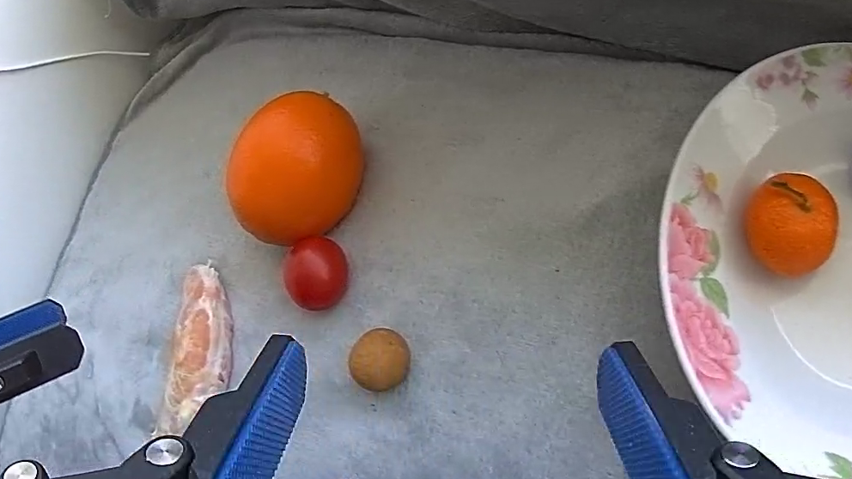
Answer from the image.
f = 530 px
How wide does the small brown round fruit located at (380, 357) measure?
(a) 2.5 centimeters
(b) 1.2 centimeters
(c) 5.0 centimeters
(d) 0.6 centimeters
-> a
